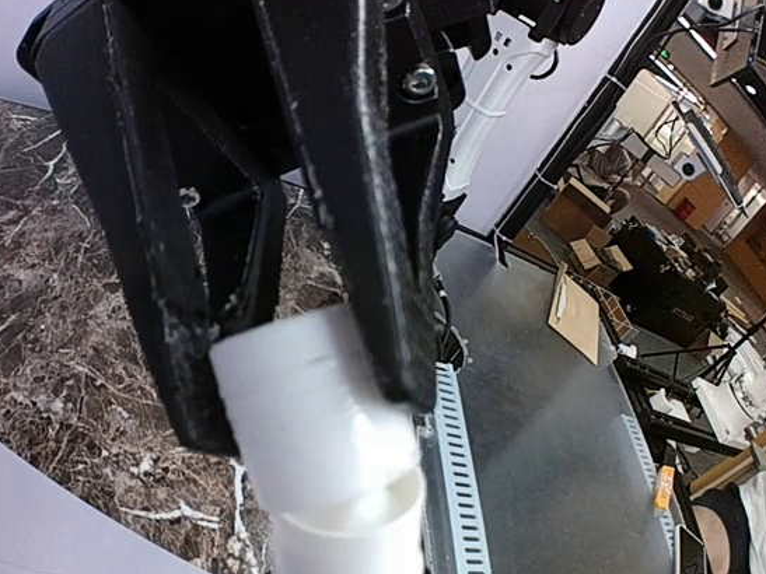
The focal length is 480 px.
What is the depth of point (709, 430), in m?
0.711
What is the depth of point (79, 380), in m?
0.334
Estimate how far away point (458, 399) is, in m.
0.498
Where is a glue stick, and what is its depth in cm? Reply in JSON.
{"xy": [331, 455], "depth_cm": 5.4}
